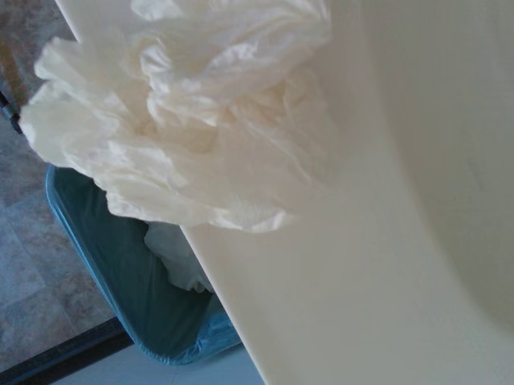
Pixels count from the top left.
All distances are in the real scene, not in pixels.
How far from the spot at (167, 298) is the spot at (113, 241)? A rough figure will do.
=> 6 inches
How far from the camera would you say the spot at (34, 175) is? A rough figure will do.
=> 42 inches
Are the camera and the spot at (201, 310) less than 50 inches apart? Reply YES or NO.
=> YES
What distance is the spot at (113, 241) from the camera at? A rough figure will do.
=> 30 inches
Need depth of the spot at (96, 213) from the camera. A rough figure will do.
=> 30 inches
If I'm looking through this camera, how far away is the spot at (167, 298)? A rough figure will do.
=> 33 inches
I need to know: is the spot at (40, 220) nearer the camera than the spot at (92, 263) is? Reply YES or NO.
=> NO
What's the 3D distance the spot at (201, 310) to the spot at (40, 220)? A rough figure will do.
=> 19 inches
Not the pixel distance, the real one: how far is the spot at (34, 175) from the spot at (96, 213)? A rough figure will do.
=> 16 inches
